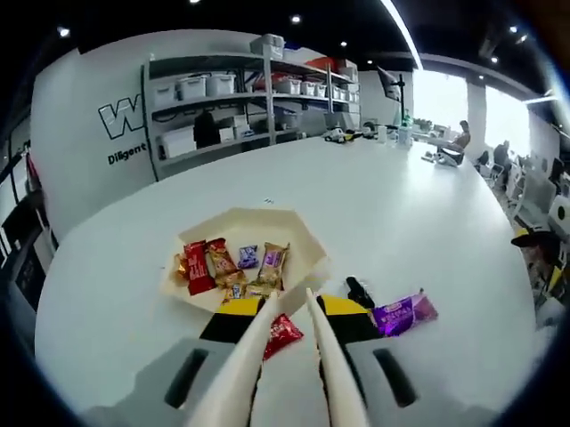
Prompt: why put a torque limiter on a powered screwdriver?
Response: It stops the driver from over-tightening and stripping the screw or damaging the part.

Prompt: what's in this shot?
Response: A wrist or gripper camera view of a large work surface with wrapped snacks in and around a shallow open holder, plus storage shelves and a person in the background of a workshop or office.

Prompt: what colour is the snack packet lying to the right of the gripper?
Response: Mostly purple

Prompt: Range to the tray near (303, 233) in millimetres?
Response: 254 millimetres

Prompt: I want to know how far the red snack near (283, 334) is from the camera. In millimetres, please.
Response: 140 millimetres

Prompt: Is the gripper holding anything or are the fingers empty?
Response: It doesn't look like the fingers are gripping anything.

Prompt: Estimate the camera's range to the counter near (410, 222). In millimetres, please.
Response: 287 millimetres

